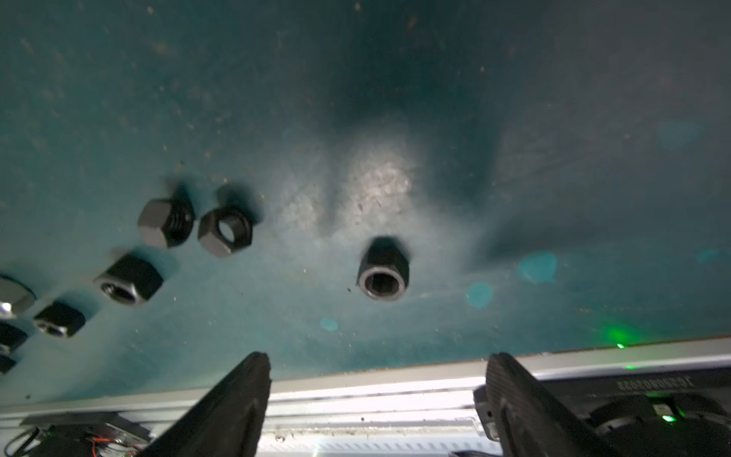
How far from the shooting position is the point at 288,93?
0.267 feet

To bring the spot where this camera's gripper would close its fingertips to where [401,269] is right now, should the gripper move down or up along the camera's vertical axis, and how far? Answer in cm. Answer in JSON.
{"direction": "up", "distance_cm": 3.3}

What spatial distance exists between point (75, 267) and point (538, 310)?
0.252 metres

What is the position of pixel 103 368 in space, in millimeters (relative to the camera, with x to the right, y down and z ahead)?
(-236, 119, 225)

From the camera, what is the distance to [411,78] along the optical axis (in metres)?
0.075

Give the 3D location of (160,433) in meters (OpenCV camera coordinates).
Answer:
(-0.259, 0.239, 0.313)

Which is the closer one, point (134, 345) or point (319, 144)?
point (319, 144)

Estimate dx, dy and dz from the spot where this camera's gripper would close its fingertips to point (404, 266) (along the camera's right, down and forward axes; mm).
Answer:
(14, -34, 15)

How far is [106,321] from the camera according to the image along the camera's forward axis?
178mm

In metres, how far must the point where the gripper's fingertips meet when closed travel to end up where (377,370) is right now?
0.087

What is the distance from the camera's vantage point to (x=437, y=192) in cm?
9.4

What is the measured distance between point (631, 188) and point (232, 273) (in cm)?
17.0

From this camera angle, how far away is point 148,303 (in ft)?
0.524

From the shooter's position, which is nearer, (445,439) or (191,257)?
(191,257)

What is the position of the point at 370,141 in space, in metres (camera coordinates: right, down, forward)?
(-0.001, -0.026, 0.087)

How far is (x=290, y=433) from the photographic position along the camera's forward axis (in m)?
0.252

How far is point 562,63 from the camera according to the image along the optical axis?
69 mm

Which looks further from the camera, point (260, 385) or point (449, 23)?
point (260, 385)

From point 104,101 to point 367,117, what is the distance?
94 mm

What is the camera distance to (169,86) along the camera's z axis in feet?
0.277

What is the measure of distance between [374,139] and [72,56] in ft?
0.331

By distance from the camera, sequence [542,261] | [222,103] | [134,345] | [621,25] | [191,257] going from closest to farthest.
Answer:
[621,25] → [222,103] → [542,261] → [191,257] → [134,345]

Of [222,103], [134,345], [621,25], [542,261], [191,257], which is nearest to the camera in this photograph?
[621,25]

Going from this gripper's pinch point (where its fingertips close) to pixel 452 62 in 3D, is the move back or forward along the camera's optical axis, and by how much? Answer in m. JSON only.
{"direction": "back", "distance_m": 0.024}

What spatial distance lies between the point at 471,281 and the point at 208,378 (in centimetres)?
22.6

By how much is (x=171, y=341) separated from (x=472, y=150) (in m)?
0.226

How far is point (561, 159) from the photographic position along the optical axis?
3.25 inches
